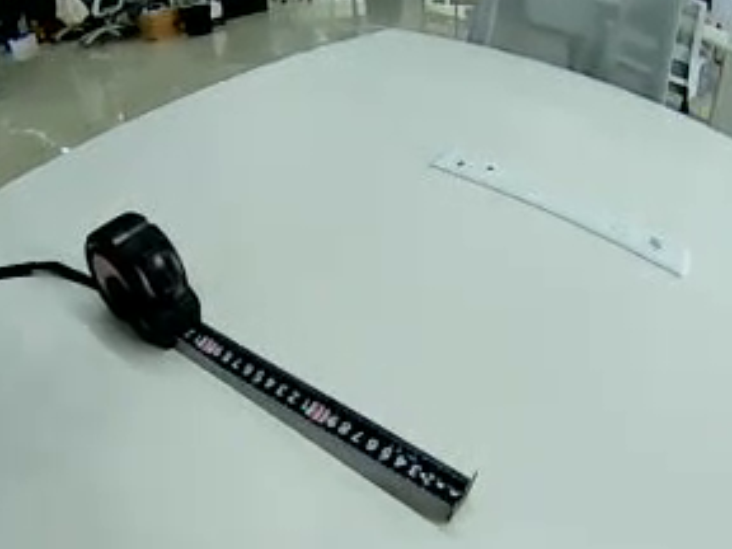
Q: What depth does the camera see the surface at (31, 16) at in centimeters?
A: Relative to the camera, the surface at (31, 16) sits at a depth of 459.4 cm.
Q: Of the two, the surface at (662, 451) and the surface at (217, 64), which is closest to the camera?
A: Of the surface at (662, 451) and the surface at (217, 64), the shallower in depth is the surface at (662, 451).
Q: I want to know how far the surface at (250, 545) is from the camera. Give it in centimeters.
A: The surface at (250, 545) is at a depth of 25.6 cm.
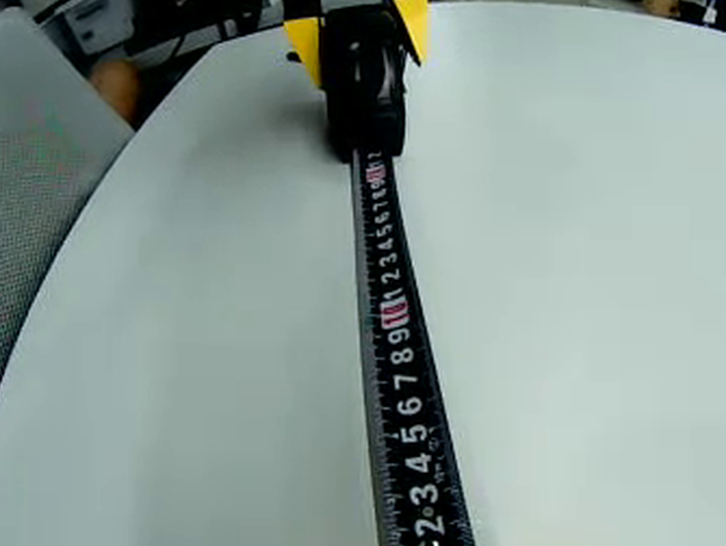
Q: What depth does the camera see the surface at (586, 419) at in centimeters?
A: Relative to the camera, the surface at (586, 419) sits at a depth of 13.9 cm.
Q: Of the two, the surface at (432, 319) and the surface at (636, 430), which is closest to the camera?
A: Of the surface at (432, 319) and the surface at (636, 430), the shallower in depth is the surface at (636, 430).
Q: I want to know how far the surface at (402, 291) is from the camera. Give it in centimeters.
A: The surface at (402, 291) is at a depth of 17.3 cm.
